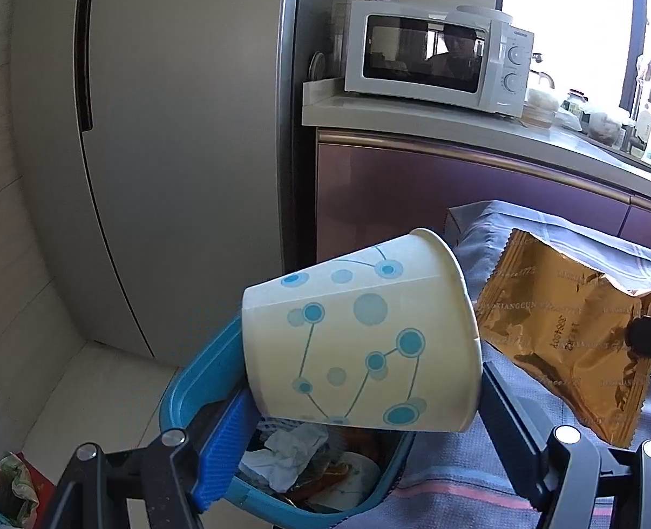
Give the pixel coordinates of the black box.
I'd need a view that shows the black box, and this one doesn't.
Is a paper cup in the frame? Yes or no?
yes
Depth to pixel <524, 138>, please. Reply in plain English.
It's 52.4 centimetres away.
Find the blue plastic bin and give the pixel.
<187, 392>
Quick one: how much further out is pixel <317, 171> than pixel <232, 410>? Reply in plain English.
57.0 centimetres behind.
